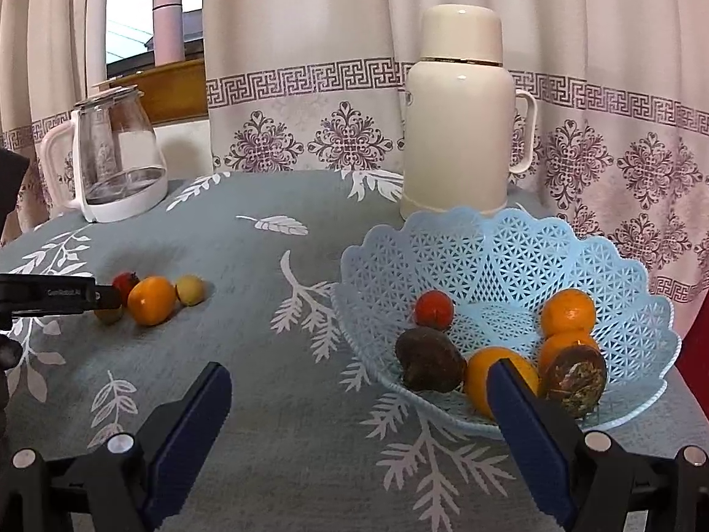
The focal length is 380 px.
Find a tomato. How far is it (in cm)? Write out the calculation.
Location: (434, 310)
Edge pixels: (415, 304), (454, 315)
Span in the image = √((454 − 415)² + (315 − 304)²) = 41 px
Real span ≈ 2.7 cm
Distance = focal length × real span ÷ span in the image = 380 × 2.7 ÷ 41 = 25.0 cm
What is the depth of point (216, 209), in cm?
46.5
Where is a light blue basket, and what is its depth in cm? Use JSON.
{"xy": [504, 251], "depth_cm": 29.3}
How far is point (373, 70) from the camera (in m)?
0.54
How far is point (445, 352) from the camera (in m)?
0.18
